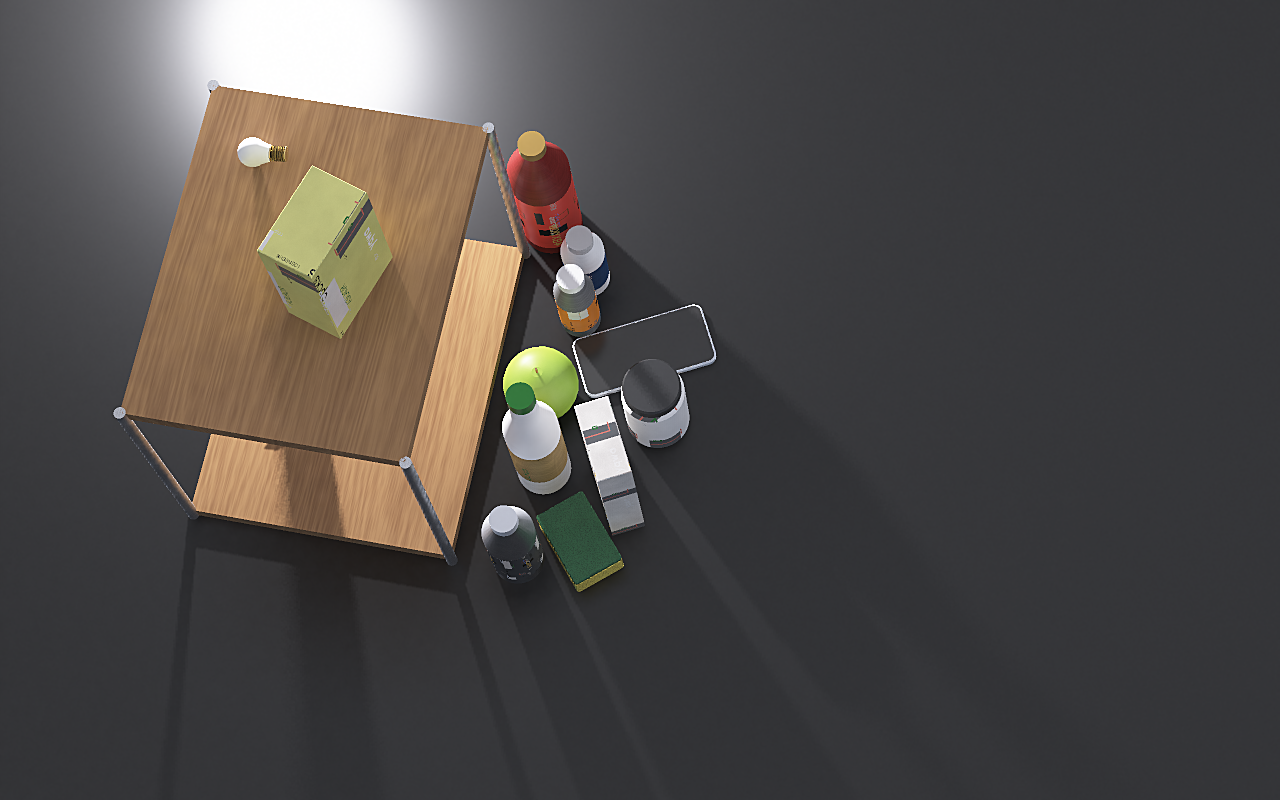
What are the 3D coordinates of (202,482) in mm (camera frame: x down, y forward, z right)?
(92, 3106, -485)

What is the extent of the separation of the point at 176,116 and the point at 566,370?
595mm

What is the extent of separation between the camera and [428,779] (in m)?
2.986

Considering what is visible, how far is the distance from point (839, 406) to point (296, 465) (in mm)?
605

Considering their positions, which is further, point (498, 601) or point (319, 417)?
point (498, 601)

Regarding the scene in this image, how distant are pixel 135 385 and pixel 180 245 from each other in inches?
6.16

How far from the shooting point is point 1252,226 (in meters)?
3.133

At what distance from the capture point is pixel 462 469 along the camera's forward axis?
3.088 meters

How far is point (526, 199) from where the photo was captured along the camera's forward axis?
3.056 metres

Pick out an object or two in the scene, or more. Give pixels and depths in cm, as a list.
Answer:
- box (325, 251): 267.4 cm
- bottle (576, 301): 306.3 cm

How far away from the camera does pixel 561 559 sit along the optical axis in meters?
3.024

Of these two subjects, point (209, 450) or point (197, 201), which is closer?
point (197, 201)

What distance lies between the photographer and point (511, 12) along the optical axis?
3.300 metres

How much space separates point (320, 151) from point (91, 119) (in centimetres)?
51.9

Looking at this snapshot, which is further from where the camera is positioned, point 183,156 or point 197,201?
point 183,156

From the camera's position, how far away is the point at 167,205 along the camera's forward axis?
324.7 centimetres

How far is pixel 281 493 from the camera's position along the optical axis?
3094 millimetres

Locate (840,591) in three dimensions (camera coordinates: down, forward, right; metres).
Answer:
(0.207, 3.023, 0.216)
